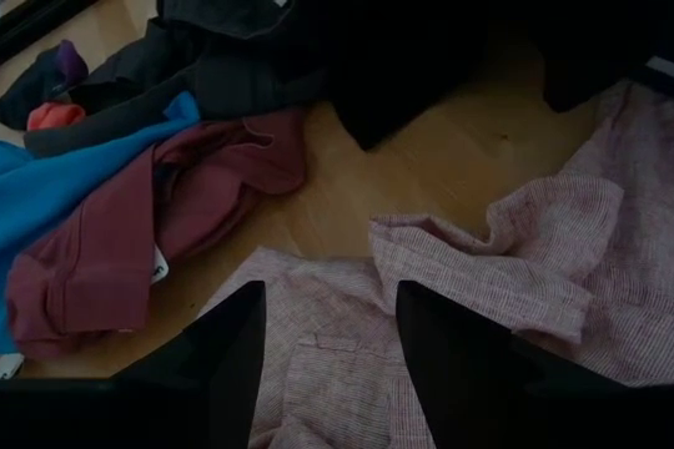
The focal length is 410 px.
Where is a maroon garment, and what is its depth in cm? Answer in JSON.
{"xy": [81, 273], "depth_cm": 22.6}
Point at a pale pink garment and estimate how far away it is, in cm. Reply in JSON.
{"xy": [576, 273], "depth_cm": 16.9}
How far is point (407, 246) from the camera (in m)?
0.165
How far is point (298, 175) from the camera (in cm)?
28.1
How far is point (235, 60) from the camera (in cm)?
28.7
